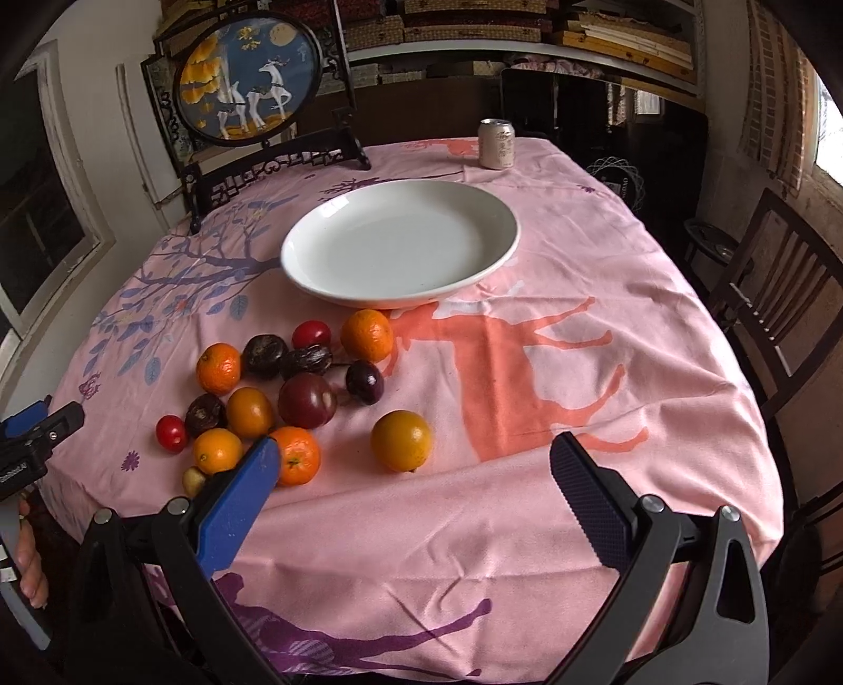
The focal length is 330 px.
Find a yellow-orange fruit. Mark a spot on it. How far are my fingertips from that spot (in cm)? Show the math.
Where the fingertips would meet: pixel (419, 433), depth: about 12.9 cm
Yellow-orange fruit: pixel (401, 440), depth: about 17.7 cm
Ahead = object depth - fingertip depth = 17.7 - 12.9 = 4.8 cm
Right of the fingertips: about -1.0 cm
Down from the fingertips: about 1.8 cm
Distance = sqrt(ahead^2 + right^2 + down^2) = sqrt(4.8^2 + (-1.0)^2 + 1.8^2) = 5.2 cm
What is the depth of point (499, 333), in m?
0.26
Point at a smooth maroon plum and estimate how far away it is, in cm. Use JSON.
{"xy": [307, 401], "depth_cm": 19.6}
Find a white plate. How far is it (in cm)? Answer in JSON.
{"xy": [400, 247], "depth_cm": 34.5}
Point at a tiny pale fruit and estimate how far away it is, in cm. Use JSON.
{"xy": [194, 480], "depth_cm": 16.7}
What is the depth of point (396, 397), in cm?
22.8
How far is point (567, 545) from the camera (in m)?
0.14
